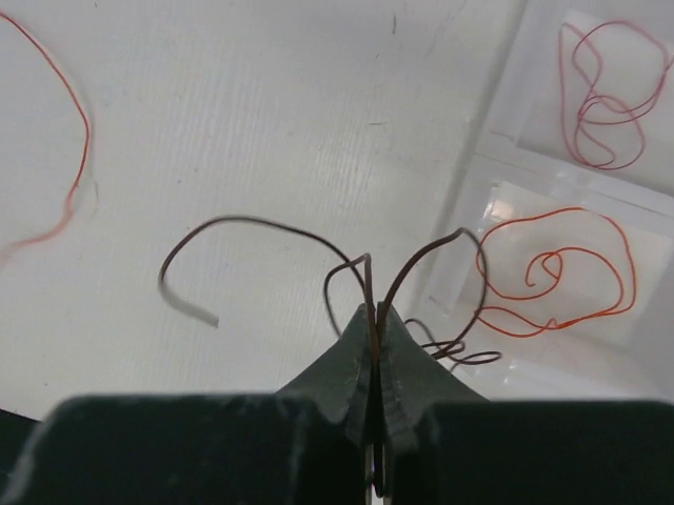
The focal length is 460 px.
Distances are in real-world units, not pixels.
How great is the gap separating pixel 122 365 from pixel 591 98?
0.44 meters

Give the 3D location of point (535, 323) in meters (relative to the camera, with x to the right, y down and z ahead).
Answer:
(0.155, 0.055, 0.342)

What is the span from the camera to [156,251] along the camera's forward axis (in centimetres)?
39.0

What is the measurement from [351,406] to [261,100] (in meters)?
0.31

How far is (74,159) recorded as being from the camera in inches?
14.96

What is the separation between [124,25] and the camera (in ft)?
1.14

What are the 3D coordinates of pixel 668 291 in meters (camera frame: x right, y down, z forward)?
(0.243, 0.029, 0.311)

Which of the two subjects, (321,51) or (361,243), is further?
(361,243)

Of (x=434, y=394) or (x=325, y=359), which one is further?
(x=325, y=359)

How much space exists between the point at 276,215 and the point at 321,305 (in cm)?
8.3

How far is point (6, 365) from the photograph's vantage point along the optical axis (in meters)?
0.44

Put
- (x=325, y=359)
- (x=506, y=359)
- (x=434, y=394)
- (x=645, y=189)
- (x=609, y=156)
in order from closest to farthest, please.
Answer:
(x=434, y=394)
(x=325, y=359)
(x=645, y=189)
(x=506, y=359)
(x=609, y=156)

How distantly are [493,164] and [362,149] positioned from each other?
10.0 centimetres

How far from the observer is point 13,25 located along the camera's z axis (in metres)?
0.36

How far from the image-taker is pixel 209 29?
33.8 centimetres

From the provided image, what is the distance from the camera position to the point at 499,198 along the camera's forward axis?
324mm

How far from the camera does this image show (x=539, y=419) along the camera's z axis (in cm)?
3.0
